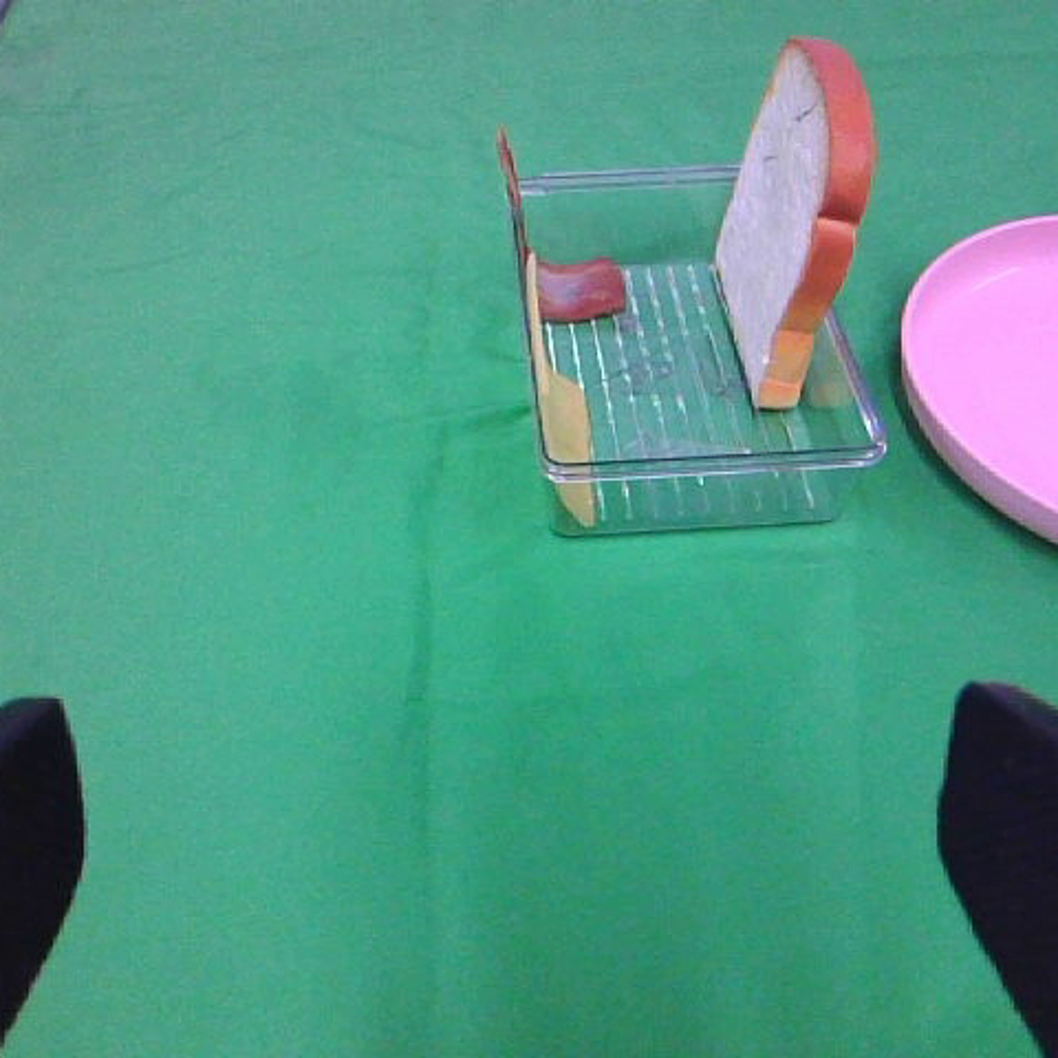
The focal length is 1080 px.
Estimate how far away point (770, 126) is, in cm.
46.6
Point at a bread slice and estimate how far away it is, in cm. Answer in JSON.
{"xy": [794, 210], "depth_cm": 43.7}
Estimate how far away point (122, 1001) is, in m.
0.332
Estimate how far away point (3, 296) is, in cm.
54.0
